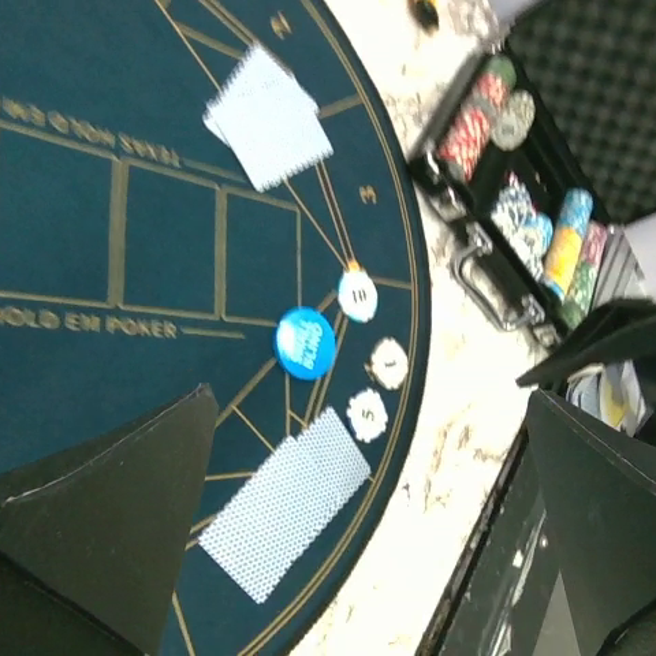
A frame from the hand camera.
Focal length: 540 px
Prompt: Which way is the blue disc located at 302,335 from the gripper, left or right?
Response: Left, as far as I can tell.

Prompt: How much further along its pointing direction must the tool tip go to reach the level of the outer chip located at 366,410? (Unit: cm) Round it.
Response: I'd say 14 cm.

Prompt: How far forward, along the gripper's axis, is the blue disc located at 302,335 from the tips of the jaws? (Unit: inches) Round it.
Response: Around 6 in forward.

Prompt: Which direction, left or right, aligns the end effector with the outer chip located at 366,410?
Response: Looks like left.

